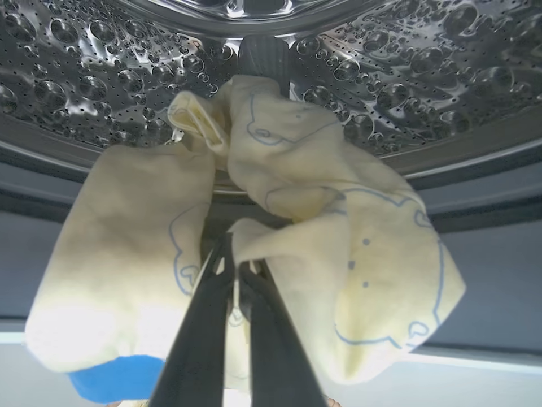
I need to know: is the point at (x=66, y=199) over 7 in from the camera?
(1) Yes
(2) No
2
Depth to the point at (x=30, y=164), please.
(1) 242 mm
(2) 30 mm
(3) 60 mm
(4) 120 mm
4
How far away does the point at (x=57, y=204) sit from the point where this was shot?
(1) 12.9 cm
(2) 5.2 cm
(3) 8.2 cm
1
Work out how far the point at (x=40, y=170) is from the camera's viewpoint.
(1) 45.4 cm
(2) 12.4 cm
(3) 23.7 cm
2
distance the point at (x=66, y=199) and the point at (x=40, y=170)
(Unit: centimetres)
1.8 cm
